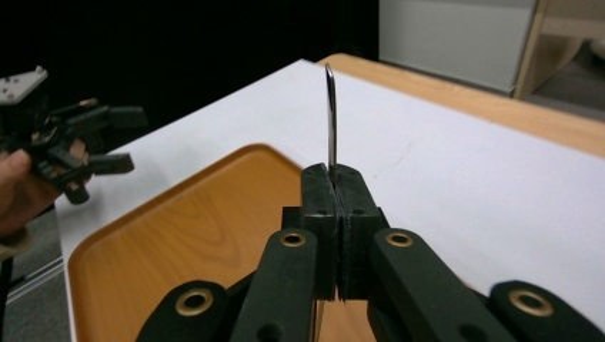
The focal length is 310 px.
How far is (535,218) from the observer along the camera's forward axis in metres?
0.27

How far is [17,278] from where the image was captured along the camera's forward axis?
1.30 metres

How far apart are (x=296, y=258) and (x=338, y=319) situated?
20.1 cm

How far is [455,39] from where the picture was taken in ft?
4.50

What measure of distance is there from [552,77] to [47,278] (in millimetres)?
2425

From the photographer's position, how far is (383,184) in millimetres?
343

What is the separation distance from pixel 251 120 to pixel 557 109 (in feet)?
4.59

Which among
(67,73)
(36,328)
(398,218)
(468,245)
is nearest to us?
(468,245)

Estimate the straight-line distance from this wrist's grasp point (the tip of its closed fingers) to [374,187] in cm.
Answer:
24.0

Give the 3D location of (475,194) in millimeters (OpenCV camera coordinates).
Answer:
(173, 24, 307)

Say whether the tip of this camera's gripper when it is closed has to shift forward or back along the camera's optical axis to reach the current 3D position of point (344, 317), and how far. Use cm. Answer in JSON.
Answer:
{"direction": "forward", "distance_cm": 12.8}

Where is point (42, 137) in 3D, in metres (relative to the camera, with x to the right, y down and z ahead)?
(-0.272, -0.035, 0.322)

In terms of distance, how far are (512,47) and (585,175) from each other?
3.880ft

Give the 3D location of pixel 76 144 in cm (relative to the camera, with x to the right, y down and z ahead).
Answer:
(-26.2, -3.0, 35.8)

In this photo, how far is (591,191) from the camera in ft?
0.93

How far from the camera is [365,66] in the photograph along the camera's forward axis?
610mm

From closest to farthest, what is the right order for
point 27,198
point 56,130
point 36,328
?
point 56,130 < point 27,198 < point 36,328

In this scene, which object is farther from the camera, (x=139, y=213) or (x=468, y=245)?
(x=139, y=213)

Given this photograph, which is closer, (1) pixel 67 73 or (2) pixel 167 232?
(2) pixel 167 232

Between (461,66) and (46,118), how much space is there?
60.60 inches

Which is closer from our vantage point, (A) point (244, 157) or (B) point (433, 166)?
(B) point (433, 166)

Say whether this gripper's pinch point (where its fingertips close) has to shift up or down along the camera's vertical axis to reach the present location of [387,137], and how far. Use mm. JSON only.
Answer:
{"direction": "up", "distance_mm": 50}

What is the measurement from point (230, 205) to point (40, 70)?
24.1 cm

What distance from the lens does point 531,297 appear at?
0.189 ft

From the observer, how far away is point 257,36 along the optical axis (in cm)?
114.7

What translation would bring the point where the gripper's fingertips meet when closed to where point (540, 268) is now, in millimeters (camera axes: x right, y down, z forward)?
(178, 70, 129)

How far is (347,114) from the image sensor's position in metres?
0.46
